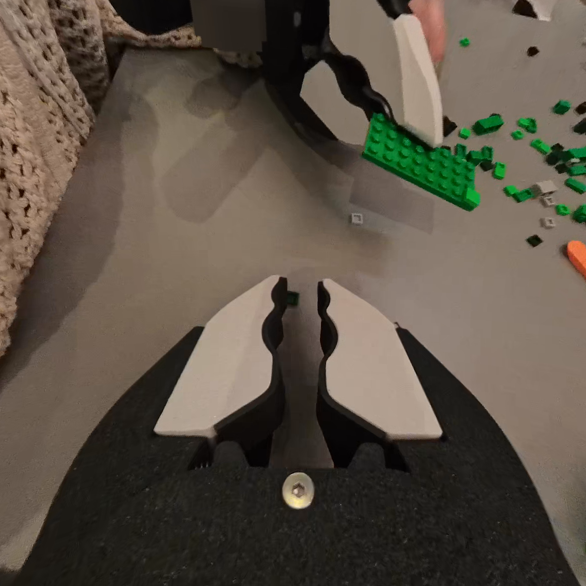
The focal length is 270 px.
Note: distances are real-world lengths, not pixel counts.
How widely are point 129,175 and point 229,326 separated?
0.511 ft

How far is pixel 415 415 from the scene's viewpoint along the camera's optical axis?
0.07 m

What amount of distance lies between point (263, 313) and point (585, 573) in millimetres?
208

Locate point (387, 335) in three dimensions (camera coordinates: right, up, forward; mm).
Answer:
(32, -14, 90)

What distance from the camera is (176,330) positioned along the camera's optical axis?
154mm

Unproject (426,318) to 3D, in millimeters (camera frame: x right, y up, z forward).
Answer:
(86, -17, 171)

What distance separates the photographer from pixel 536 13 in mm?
366

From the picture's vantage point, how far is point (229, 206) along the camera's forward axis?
18.7 centimetres

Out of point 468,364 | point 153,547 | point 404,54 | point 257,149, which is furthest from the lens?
point 257,149

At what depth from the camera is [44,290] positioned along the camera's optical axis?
15.4 centimetres

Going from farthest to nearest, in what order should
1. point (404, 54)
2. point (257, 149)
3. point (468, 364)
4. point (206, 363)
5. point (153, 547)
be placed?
point (257, 149)
point (468, 364)
point (404, 54)
point (206, 363)
point (153, 547)

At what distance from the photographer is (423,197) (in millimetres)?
209

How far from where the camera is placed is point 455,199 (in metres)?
0.14

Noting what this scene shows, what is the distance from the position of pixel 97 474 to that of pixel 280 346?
106 millimetres

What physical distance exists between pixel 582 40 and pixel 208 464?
557mm

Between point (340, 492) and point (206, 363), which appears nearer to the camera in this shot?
point (340, 492)

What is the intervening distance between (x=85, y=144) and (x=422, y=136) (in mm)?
214

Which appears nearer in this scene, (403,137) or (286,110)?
(403,137)

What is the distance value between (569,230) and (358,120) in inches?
7.74

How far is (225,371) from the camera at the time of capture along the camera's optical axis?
77mm

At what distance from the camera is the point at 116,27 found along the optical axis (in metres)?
0.22

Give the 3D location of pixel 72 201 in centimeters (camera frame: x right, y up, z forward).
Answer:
(-13.6, 5.6, 17.6)

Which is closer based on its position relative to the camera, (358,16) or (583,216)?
(358,16)
